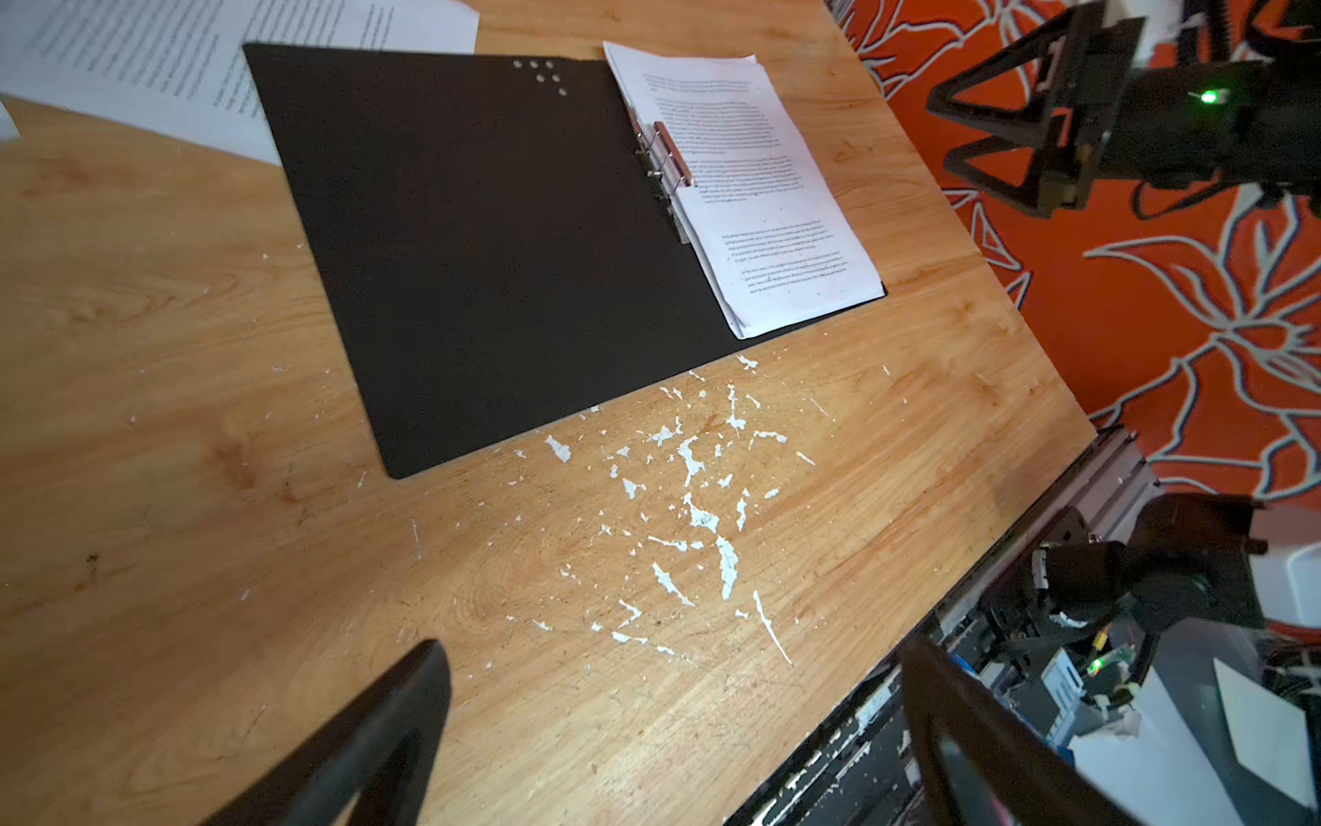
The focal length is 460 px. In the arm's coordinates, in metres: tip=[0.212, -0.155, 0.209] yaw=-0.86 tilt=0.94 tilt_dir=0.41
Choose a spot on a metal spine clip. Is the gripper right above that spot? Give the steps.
Metal spine clip: pixel (664, 161)
Spot straight below the gripper: (533, 634)
Error right in the image ~ 0.073 m
Error up in the image ~ 0.359 m
Image right, in the arm's axes = (cos(yaw), sin(yaw)) = (cos(-0.86), sin(-0.86)) = (0.652, -0.758)
Image up, in the arm's axes = (-sin(yaw), cos(yaw)) = (0.758, 0.652)
Move = error right * image right + error up * image up = 0.073 * (0.652, -0.758) + 0.359 * (0.758, 0.652) = (0.320, 0.179) m
Target = tip + move = (0.212, -0.155) + (0.320, 0.179) = (0.532, 0.024) m
Length of the move = sqrt(0.320**2 + 0.179**2) = 0.367 m
Lined up (within 0.02 m)? 0.367 >= 0.02, so no
